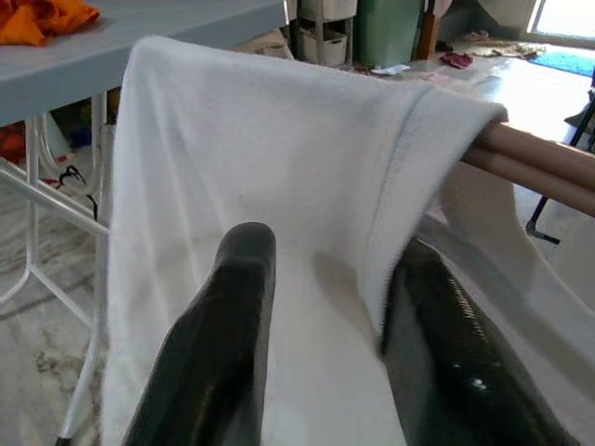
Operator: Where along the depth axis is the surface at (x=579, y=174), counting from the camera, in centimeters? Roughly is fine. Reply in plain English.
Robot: Somewhere near 7 centimeters.
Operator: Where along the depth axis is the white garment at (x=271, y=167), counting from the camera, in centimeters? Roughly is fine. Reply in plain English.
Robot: Somewhere near 12 centimeters.
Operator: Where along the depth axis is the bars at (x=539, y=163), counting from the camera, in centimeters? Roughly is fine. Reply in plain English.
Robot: Somewhere near 7 centimeters.
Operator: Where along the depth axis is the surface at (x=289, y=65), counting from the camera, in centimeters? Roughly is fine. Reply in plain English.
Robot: Somewhere near 10 centimeters.
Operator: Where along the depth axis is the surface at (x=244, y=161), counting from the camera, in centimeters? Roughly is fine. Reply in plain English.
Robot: Somewhere near 13 centimeters.
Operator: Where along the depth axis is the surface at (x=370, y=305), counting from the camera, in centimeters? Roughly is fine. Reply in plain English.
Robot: Somewhere near 8 centimeters.
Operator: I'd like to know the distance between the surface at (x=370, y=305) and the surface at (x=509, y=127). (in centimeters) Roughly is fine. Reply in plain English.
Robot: Roughly 4 centimeters in a straight line.
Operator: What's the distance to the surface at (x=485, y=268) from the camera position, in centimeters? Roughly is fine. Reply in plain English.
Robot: I'd estimate 10 centimeters.
